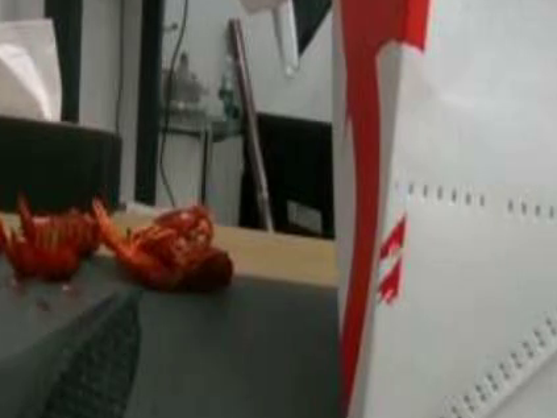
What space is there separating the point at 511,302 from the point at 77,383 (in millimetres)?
161

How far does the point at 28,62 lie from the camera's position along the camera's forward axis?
749mm

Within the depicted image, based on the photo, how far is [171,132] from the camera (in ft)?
5.89

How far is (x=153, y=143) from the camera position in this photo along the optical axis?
56.89 inches

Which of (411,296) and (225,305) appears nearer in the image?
(411,296)

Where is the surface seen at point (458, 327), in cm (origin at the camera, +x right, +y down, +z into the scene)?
(6.3, 3.1, 21.5)

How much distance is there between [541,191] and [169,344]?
0.25 metres

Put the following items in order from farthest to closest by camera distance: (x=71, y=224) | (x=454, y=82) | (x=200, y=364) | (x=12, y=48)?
(x=12, y=48) → (x=71, y=224) → (x=200, y=364) → (x=454, y=82)

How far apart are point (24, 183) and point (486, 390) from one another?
0.62 metres

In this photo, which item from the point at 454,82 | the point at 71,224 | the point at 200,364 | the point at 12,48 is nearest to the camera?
the point at 454,82

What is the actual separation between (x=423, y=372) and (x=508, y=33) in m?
0.09

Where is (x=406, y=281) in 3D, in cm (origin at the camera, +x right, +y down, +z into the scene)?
(4.4, 1.9, 21.5)

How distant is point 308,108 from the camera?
2727 millimetres

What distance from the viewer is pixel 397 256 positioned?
21.5 cm

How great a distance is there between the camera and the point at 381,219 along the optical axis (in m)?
0.22

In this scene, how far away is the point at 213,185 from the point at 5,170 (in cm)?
148.3

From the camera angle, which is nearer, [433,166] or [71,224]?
[433,166]

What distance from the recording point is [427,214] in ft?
0.70

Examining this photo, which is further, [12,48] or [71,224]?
[12,48]

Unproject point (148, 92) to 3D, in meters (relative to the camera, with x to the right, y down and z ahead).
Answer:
(-0.262, -0.176, 1.367)

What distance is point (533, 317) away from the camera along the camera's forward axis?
0.21 meters

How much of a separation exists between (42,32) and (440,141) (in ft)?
2.10

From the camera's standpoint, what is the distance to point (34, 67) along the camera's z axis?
0.76 meters
